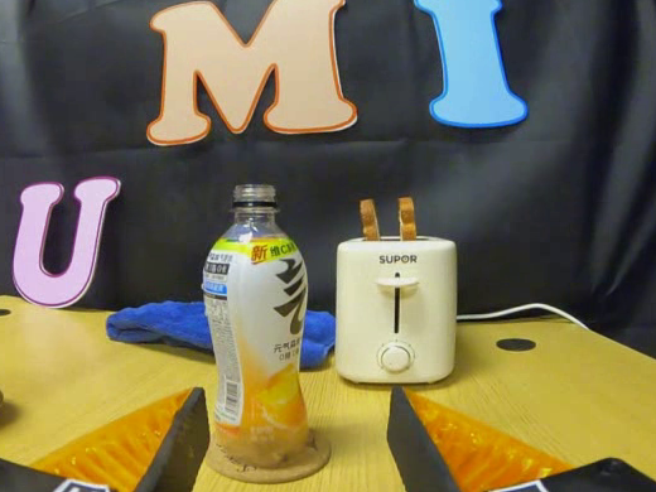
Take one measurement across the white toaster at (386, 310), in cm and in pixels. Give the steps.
Actual size ≈ 11.8 cm
Opposite edges: (336, 310), (456, 310)
Size in the image = 456 - 336 = 120 px
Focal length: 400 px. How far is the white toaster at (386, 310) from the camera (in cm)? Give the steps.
Depth = focal length * actual size / size in the image = 400 * 11.8 / 120 = 39.3 cm
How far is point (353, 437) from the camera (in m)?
0.273
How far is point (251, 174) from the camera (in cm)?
64.9
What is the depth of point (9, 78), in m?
0.767
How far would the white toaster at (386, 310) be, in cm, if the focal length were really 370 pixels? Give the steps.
Depth = focal length * actual size / size in the image = 370 * 11.8 / 120 = 36.4 cm
